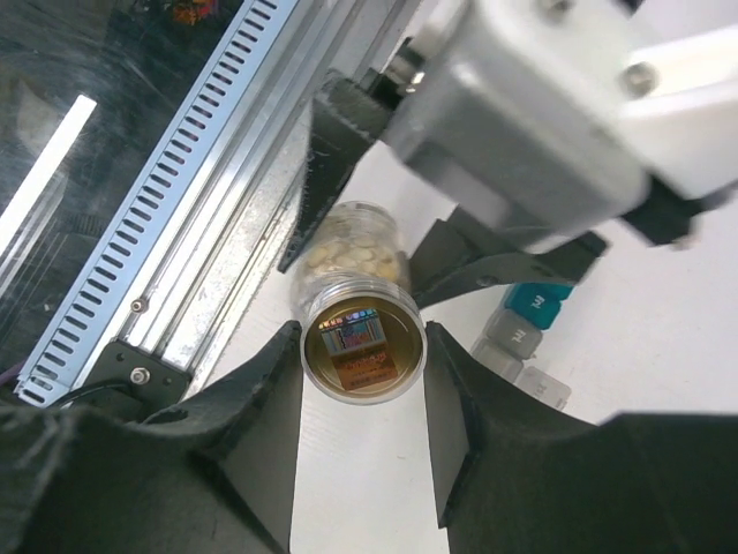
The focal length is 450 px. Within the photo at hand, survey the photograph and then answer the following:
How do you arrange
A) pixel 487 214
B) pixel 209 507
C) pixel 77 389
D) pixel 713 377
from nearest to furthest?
pixel 209 507 → pixel 487 214 → pixel 77 389 → pixel 713 377

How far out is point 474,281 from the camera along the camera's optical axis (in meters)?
0.18

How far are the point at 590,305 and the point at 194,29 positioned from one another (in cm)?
41.0

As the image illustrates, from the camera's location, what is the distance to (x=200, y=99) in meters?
0.36

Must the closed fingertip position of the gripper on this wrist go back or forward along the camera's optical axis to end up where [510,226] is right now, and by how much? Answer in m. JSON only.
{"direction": "back", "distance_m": 0.062}

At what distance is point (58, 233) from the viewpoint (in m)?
0.35

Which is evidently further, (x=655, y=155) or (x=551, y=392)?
(x=551, y=392)

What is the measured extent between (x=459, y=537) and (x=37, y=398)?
1.231ft

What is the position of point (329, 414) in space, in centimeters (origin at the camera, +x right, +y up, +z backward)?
(-3.4, -10.9, -36.3)

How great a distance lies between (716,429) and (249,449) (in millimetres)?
61

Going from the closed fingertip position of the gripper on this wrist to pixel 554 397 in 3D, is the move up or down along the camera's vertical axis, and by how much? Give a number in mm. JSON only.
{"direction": "down", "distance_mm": 70}

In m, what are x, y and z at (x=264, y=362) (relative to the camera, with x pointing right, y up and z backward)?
(-0.025, -0.020, -0.107)

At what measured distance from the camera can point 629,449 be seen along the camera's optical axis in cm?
3.7

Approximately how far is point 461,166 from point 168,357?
0.34 m

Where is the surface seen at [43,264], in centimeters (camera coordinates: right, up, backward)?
(-25.4, 1.2, -34.4)

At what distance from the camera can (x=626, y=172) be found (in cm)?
7.3

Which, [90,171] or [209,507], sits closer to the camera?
[209,507]

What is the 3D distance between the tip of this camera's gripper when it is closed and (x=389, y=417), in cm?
23.8

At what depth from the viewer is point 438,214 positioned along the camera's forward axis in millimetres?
379

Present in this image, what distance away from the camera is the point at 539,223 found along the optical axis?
0.274 feet

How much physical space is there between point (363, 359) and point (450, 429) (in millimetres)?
50

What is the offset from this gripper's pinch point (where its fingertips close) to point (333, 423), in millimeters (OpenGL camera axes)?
(-28, -98, -213)

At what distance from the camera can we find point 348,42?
1.243ft

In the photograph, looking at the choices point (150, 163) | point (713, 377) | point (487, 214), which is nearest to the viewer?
point (487, 214)

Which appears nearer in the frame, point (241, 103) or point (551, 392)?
point (551, 392)

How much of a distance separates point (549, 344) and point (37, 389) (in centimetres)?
41.4

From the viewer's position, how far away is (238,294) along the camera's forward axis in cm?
36.1
